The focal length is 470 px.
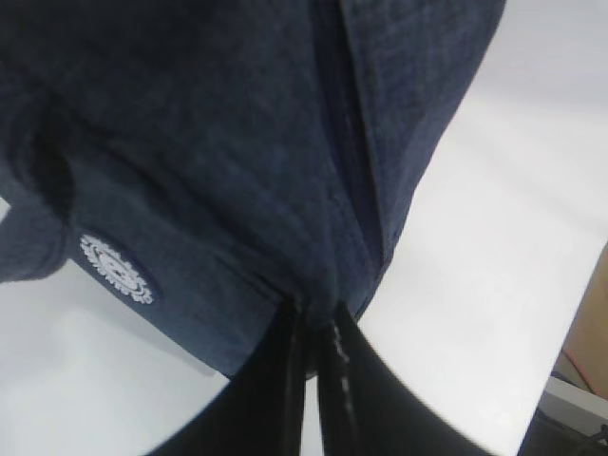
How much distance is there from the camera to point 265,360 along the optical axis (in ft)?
0.286

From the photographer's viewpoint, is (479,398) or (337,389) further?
(479,398)

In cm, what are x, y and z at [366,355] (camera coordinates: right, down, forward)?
(1.2, 2.7, 8.9)

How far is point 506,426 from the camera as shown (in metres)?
0.268

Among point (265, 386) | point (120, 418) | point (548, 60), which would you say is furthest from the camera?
point (548, 60)

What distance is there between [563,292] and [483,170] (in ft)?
0.294

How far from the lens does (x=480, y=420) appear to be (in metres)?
0.267

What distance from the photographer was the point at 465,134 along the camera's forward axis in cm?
30.7

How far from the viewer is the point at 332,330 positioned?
0.325ft

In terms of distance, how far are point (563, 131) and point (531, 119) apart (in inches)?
0.94

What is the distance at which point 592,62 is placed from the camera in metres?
0.337

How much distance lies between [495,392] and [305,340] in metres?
0.216

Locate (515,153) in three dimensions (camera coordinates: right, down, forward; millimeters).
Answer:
(139, -39, 309)

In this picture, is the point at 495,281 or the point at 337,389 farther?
the point at 495,281

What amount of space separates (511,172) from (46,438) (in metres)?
0.305

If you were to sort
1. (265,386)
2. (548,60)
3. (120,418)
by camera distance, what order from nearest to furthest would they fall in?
1. (265,386)
2. (120,418)
3. (548,60)

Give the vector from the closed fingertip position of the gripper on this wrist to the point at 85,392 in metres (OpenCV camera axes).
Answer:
(-0.113, 0.059, 0.118)

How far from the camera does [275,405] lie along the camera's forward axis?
73mm

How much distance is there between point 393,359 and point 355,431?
212 millimetres

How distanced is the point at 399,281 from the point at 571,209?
0.128 meters

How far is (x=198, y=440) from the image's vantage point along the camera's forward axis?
0.207 ft

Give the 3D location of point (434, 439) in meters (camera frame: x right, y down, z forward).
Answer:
(0.018, 0.031, 0.064)

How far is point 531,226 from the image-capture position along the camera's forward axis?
0.982ft

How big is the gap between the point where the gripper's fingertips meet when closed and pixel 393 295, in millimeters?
164

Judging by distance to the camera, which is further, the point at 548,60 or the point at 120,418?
the point at 548,60

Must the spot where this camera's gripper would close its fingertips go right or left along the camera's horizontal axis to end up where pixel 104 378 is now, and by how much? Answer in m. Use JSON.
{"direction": "left", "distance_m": 0.104}

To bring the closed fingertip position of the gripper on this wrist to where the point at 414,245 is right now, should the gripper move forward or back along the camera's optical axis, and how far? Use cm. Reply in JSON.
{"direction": "forward", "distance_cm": 16.4}
